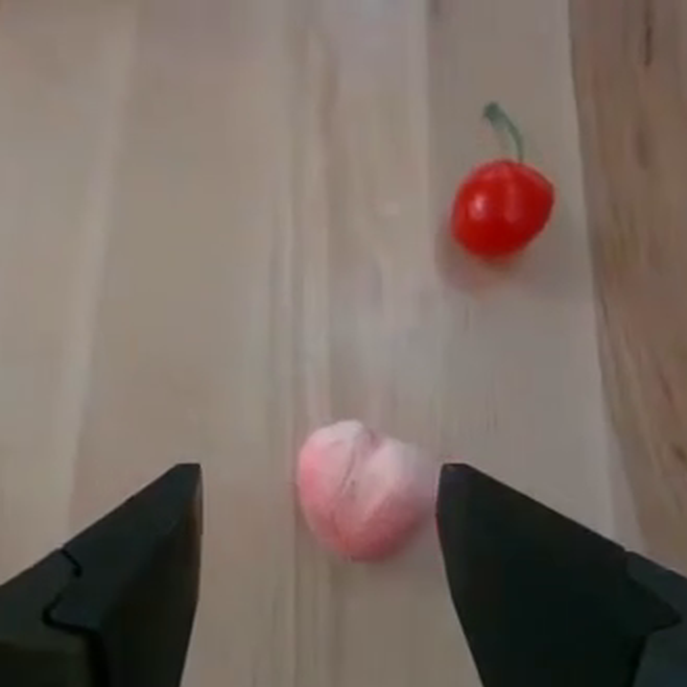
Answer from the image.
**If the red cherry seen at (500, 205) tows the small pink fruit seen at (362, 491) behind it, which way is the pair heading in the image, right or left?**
Right.

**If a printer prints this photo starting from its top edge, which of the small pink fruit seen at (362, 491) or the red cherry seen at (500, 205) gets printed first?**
The red cherry.

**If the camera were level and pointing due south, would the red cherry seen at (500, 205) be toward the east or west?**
West.

